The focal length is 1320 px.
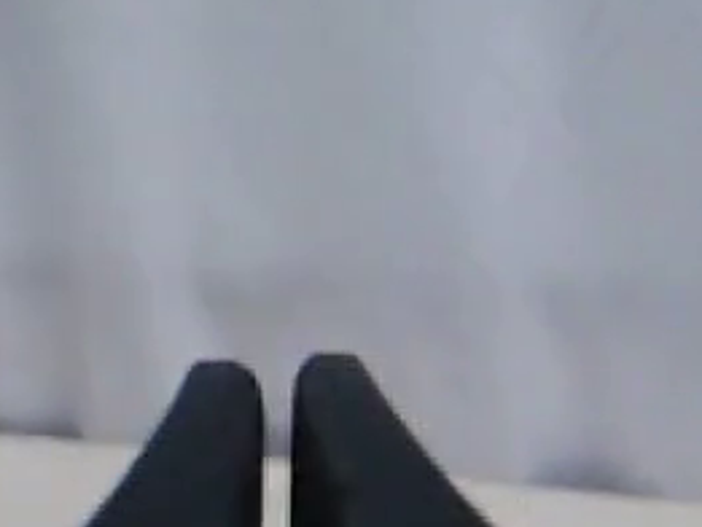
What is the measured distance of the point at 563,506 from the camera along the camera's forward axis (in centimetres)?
76.5

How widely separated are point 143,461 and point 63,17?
27.64 inches

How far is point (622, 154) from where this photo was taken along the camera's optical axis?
71.2 centimetres

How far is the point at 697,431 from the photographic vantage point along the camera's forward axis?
0.77 m

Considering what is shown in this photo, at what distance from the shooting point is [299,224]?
77.9cm

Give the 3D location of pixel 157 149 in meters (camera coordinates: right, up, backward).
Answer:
(-0.115, 0.068, -0.783)

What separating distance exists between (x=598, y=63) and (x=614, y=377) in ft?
0.60

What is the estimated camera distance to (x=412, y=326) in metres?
0.79

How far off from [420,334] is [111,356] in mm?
205

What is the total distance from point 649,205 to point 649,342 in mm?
81

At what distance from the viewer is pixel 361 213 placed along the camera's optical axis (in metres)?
0.77

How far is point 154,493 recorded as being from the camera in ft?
0.30

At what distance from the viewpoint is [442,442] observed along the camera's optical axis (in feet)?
2.67

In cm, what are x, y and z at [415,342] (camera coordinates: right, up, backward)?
(3.7, -4.6, -79.1)

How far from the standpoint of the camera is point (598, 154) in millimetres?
716

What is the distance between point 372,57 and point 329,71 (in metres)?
0.03

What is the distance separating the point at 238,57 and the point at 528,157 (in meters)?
0.17

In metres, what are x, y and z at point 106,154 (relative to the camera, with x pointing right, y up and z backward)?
(-0.148, 0.066, -0.792)
